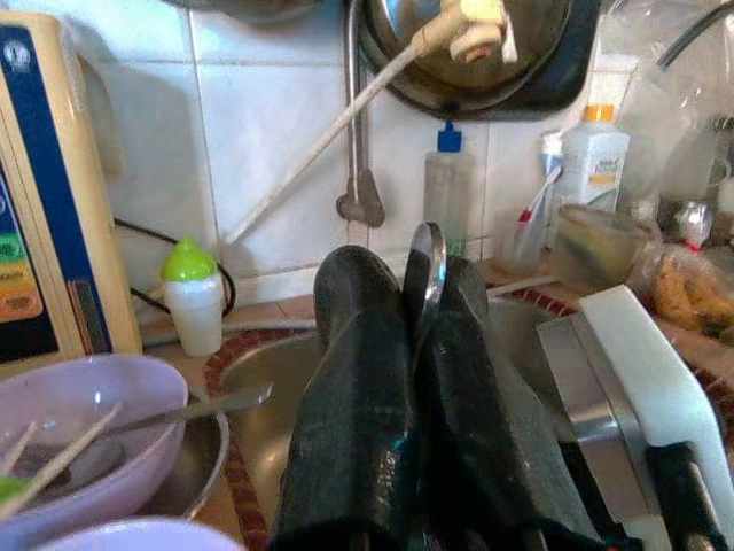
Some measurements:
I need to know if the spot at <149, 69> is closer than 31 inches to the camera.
Yep

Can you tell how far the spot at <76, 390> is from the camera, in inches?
12.6 inches, roughly.

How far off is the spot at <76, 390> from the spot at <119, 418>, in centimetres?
Close to 4.0 centimetres.

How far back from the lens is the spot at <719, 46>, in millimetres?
I'd estimate 622 millimetres.

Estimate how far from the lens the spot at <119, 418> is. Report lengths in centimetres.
Approximately 31.3 centimetres.

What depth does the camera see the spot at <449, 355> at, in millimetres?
It's about 66 millimetres away.

